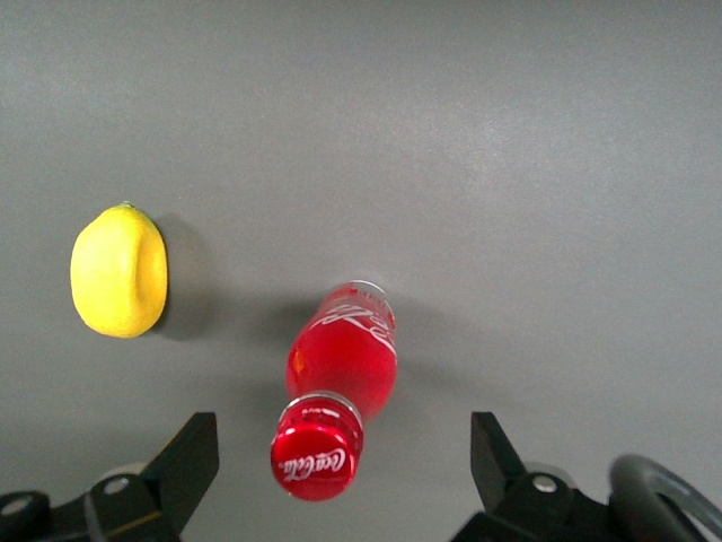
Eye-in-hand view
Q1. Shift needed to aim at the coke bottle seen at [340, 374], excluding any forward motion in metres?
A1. 0.000 to the right, 0.015 up

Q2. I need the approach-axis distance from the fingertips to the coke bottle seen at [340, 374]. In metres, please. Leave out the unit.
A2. 0.006

